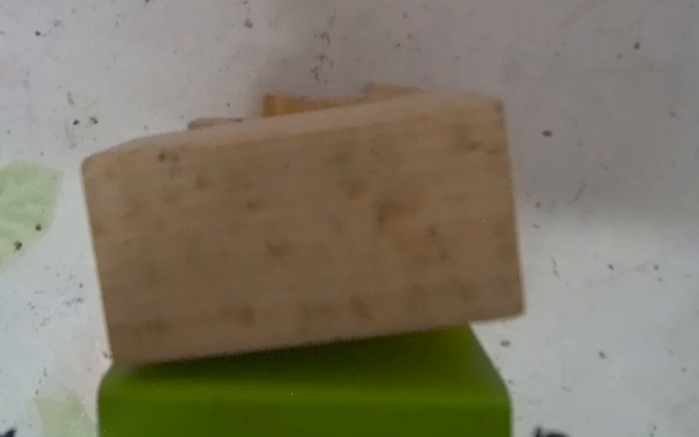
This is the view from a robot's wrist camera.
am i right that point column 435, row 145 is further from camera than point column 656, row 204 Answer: no
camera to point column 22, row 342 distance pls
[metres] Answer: 0.162 meters
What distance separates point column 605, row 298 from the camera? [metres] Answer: 0.168 meters
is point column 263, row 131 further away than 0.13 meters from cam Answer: no
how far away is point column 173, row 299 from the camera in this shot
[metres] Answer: 0.084 meters
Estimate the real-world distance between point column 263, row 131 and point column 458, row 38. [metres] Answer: 0.084 meters
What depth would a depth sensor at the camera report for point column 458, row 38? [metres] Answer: 0.150 meters
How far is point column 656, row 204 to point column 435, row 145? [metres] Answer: 0.104 meters
